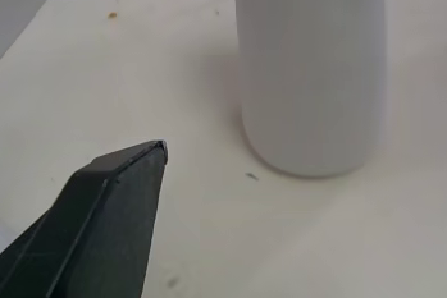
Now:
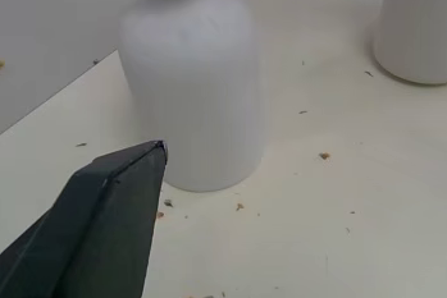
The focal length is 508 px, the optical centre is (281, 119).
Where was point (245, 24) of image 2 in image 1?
hidden
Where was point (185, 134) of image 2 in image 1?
out of view
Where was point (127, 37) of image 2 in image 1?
out of view
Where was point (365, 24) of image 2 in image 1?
[226, 89]
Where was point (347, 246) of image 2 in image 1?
out of view
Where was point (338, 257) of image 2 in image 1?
out of view
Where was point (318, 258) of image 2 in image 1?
out of view
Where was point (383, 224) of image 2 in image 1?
out of view
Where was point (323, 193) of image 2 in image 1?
out of view
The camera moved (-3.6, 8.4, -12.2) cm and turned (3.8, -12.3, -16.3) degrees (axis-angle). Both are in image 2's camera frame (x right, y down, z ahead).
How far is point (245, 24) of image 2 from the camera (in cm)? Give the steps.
Match in image 1: hidden, so can't triangulate
Estimated depth ≈ 27.2 cm
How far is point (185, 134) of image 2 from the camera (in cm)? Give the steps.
Match in image 1: out of view, so can't triangulate
Estimated depth ≈ 28.8 cm
